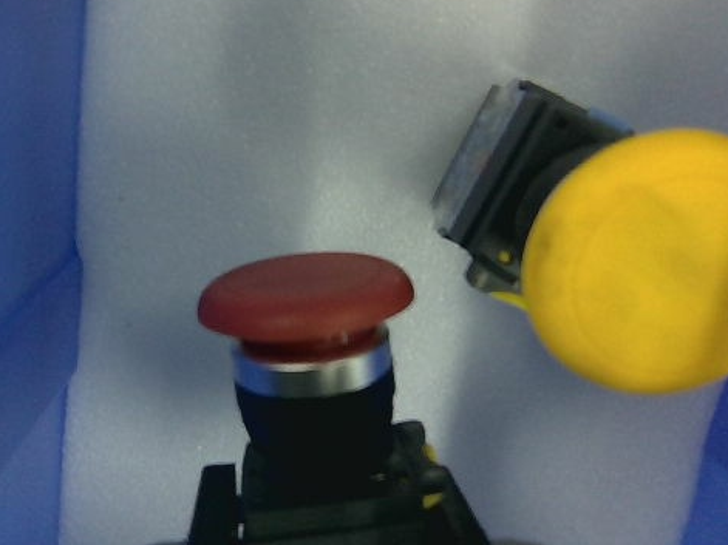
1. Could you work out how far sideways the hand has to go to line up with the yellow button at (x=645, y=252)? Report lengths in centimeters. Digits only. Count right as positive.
3.9
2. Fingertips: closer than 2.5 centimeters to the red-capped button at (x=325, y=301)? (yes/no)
no
